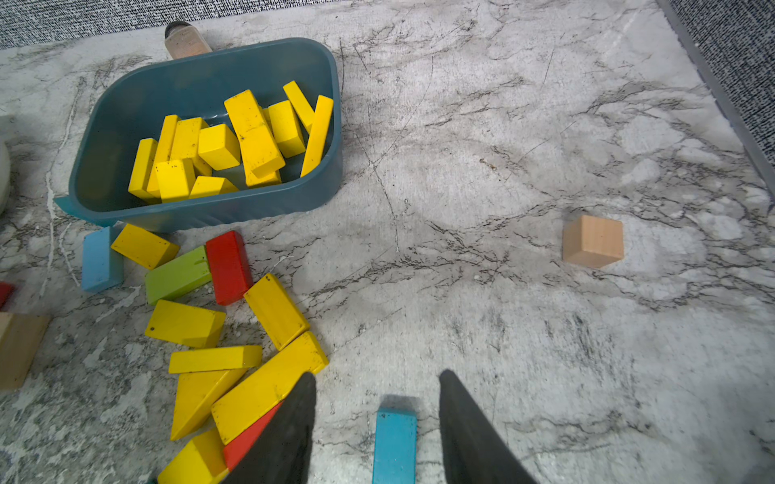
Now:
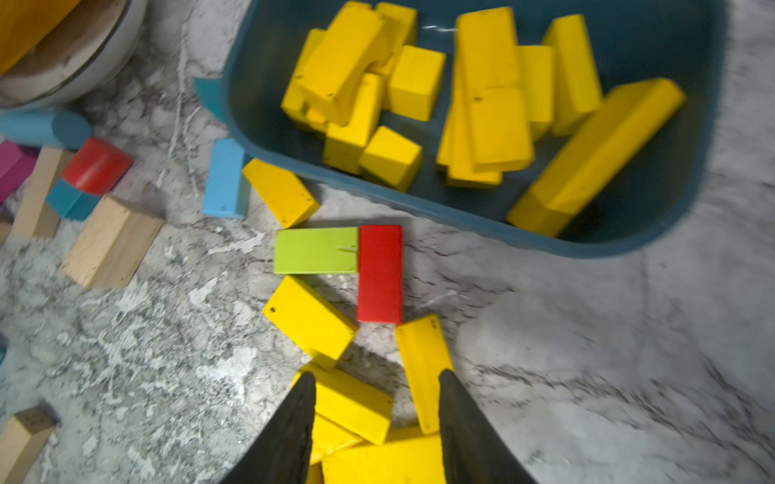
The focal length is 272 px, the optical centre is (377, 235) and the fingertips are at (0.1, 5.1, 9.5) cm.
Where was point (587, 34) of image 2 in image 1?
[298, 88]
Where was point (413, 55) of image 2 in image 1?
[207, 131]
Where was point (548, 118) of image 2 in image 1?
[297, 134]
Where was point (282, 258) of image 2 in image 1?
[153, 289]
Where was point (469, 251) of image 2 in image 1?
[286, 228]
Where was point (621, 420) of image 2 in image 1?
[399, 279]
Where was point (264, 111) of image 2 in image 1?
[117, 199]
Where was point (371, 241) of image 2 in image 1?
[215, 248]
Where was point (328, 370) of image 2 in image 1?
[203, 347]
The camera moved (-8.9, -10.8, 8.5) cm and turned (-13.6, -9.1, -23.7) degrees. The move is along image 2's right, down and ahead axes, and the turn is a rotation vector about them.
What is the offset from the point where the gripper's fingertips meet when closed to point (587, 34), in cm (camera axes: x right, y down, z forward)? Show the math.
Same point in image 1: (298, 88)
Lens distortion: small
With the camera's turn undone = (298, 88) rotated by (13.6, 9.1, 23.7) degrees = (422, -20)
Disparity in x = 422 - 587 = -165 px
Pixels from centre = 422 - 377 = 45 px
Depth = (focal length * move right - pixels from centre * move ahead) / disparity = (272 * (-8.9) - 45 * 8.5) / (-165) = (-2420.8 - 382.5) / (-165) = -2803.3 / (-165) = 17.0 cm
Right of the camera: about 13.2 cm
Down from the camera: about -11.7 cm
Offset = (right, down, depth) - fingertips = (13.2, -11.7, 17.0) - (0.1, 5.1, 9.5) = (13.1, -16.8, 7.5) cm
Would closing now pinch that exact spot? no
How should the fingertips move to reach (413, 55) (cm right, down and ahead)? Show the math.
Same point in image 1: (207, 131)
Lens distortion: small
With the camera's turn undone = (207, 131) rotated by (13.6, 9.1, 23.7) degrees = (312, 2)
Disparity in x = 312 - 413 = -101 px
Pixels from centre = 312 - 377 = -65 px
Depth = (focal length * move right - pixels from centre * move ahead) / disparity = (272 * (-8.9) - (-65) * 8.5) / (-101) = (-2420.8 - (-552.5)) / (-101) = -1868.3 / (-101) = 18.5 cm
Right of the camera: about 2.5 cm
Down from the camera: about -11.4 cm
Offset = (right, down, depth) - fingertips = (2.5, -11.4, 18.5) - (0.1, 5.1, 9.5) = (2.4, -16.5, 9.0) cm
Would closing now pinch that exact spot? no
